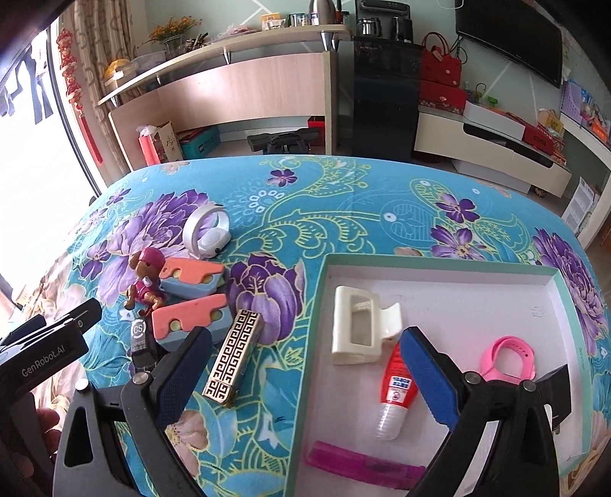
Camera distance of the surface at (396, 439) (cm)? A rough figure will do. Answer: It's roughly 12 centimetres from the lens.
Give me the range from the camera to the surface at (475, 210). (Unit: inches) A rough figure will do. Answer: Maybe 10 inches.
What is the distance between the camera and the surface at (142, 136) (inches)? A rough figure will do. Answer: Its depth is about 39 inches.
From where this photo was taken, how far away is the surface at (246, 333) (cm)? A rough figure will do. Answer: Roughly 17 centimetres from the viewpoint.
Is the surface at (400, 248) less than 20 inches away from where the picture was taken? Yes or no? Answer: Yes.
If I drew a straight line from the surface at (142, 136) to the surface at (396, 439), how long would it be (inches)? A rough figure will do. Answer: Best guess: 62 inches.
